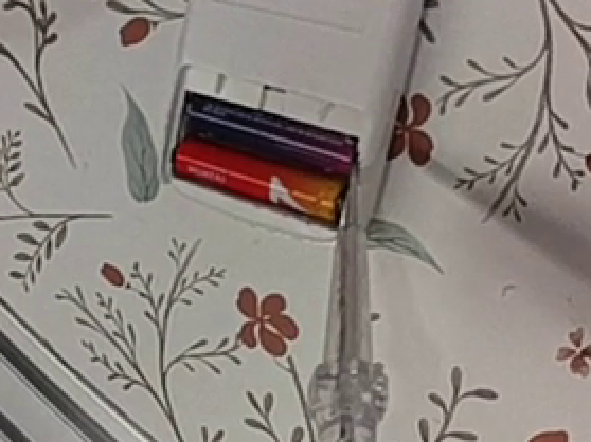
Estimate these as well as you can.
which of pixel 3,24 and pixel 367,91 does the camera see from farther away
[A] pixel 3,24 [B] pixel 367,91
-> [A] pixel 3,24
How far does the camera sit from pixel 147,426?
[A] 0.21m [B] 0.42m [C] 0.81m
-> [A] 0.21m
Identify whichever of pixel 231,204 and pixel 30,106 lies farther from the camera.
[A] pixel 231,204 [B] pixel 30,106
-> [B] pixel 30,106
How far does the camera sit from pixel 450,337?
[A] 0.11m [B] 0.17m
-> [B] 0.17m
What's the distance from my viewpoint to pixel 515,138?
[A] 0.30m [B] 0.16m
-> [B] 0.16m
